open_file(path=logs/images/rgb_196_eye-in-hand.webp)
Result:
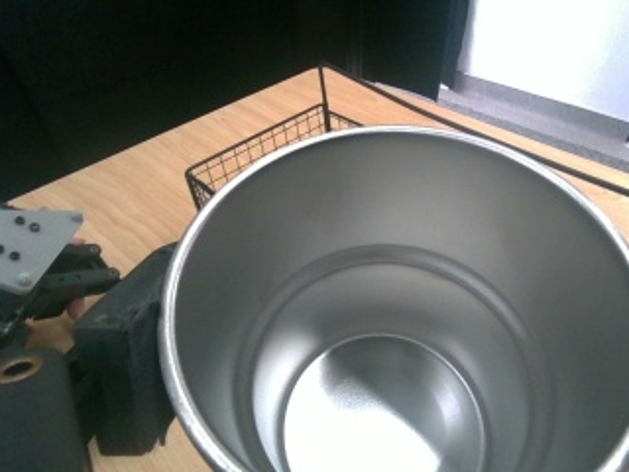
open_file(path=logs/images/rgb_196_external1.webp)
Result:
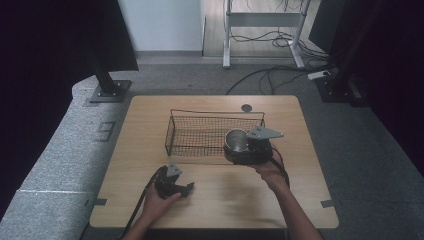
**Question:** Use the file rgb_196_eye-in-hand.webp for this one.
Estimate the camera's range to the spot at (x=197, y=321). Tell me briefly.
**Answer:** Approximately 78 mm.

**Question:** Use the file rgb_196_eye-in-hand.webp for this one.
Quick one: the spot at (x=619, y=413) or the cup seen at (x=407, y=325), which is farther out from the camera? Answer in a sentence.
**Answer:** I'd go with the cup seen at (x=407, y=325).

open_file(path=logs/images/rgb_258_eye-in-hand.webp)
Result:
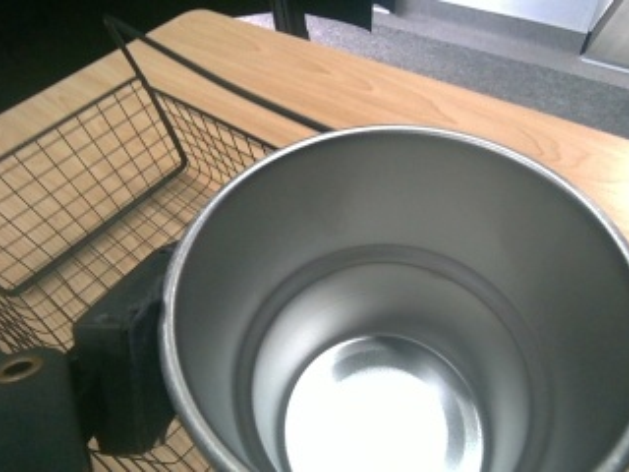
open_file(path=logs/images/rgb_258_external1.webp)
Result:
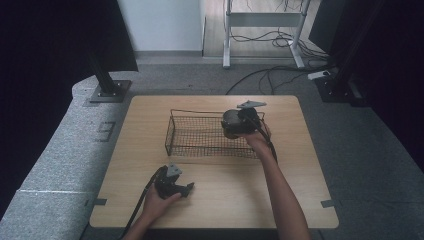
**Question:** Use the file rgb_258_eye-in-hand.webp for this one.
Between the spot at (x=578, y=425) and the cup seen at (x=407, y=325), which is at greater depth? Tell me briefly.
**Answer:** The cup seen at (x=407, y=325).

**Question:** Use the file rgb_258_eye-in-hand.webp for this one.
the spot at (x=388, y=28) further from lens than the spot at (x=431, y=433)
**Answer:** yes

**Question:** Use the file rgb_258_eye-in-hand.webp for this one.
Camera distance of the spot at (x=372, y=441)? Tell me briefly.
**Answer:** 101 mm or so.

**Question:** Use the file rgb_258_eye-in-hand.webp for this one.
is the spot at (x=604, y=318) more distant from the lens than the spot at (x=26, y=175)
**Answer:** no

